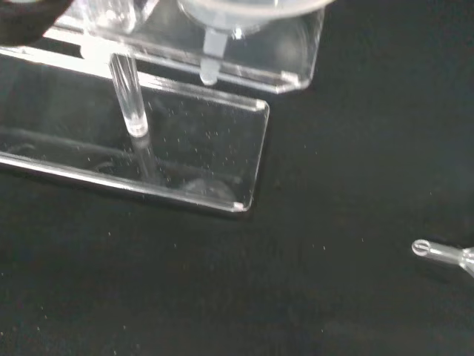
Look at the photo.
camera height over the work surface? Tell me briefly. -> The camera is at 332 millimetres.
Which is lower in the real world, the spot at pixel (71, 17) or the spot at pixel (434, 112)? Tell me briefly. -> It's the spot at pixel (434, 112).
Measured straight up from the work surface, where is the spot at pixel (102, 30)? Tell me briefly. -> Its height is 171 millimetres.
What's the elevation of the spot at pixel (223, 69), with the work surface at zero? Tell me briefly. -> Its height is 169 millimetres.
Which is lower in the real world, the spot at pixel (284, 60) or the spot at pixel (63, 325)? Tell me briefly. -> The spot at pixel (63, 325) is lower.
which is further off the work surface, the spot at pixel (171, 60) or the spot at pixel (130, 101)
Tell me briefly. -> It's the spot at pixel (171, 60).
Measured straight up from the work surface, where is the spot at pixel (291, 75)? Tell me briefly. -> It's 172 millimetres up.
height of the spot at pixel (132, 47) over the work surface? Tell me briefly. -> Its height is 168 millimetres.
